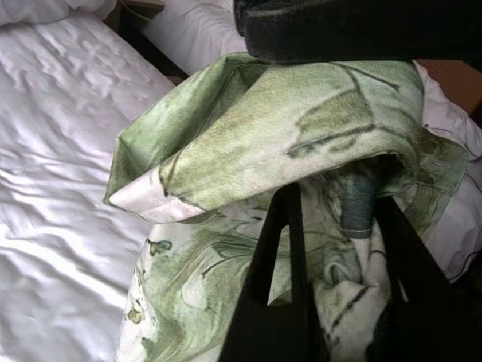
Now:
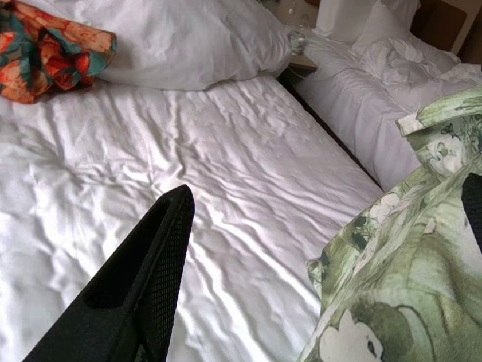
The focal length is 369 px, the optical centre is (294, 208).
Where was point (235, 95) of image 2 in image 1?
[32, 45]
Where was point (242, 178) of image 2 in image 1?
[42, 165]
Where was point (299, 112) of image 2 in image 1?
[134, 62]
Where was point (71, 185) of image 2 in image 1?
out of view
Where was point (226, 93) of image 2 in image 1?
[15, 43]
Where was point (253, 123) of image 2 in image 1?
[62, 83]
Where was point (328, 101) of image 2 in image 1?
[185, 46]
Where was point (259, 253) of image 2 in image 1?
[72, 273]
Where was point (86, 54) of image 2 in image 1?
out of view
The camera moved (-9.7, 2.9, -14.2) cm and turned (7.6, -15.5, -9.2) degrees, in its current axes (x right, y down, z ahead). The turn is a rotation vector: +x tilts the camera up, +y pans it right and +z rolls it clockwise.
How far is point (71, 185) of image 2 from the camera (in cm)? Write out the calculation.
In image 1: out of view, so can't triangulate
Depth by eye ≈ 57.4 cm
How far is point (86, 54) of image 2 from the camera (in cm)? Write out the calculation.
In image 1: out of view, so can't triangulate
Depth by eye ≈ 74.1 cm
